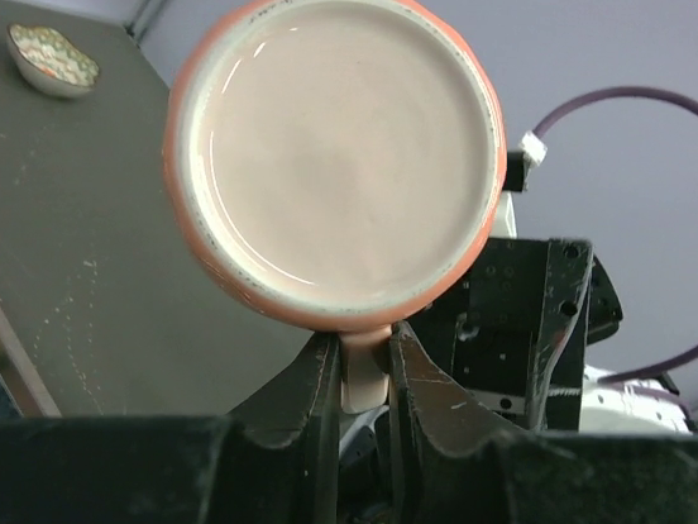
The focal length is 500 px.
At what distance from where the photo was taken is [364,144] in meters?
0.105

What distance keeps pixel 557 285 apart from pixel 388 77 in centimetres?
17.1

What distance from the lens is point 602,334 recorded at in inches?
13.14

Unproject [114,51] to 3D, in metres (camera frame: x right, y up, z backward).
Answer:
(-0.355, 0.319, -0.756)

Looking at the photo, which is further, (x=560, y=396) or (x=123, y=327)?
(x=123, y=327)

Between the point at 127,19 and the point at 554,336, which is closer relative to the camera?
the point at 554,336

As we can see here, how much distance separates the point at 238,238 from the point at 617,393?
43.5cm

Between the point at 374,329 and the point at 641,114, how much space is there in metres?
0.655

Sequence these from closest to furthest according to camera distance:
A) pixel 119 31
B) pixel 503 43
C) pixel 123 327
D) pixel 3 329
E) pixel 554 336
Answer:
pixel 554 336, pixel 3 329, pixel 123 327, pixel 503 43, pixel 119 31

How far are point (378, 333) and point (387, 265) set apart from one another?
0.022 meters

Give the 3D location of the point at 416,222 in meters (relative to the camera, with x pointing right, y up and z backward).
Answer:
(0.015, 0.009, -0.109)

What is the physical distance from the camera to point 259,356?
0.586 meters

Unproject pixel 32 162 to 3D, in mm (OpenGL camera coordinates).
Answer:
(-328, 103, -517)

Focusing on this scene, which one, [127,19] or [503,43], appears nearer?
[503,43]

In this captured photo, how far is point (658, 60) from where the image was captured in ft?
1.959

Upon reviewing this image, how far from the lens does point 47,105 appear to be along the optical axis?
583 millimetres

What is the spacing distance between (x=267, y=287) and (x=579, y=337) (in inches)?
7.56

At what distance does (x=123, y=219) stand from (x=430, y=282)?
0.529 m

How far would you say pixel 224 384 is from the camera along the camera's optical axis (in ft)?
1.716

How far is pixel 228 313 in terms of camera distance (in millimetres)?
590

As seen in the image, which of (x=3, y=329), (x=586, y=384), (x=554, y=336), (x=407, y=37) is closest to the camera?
(x=407, y=37)

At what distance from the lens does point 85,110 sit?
625 mm

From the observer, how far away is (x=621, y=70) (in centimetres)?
61.5
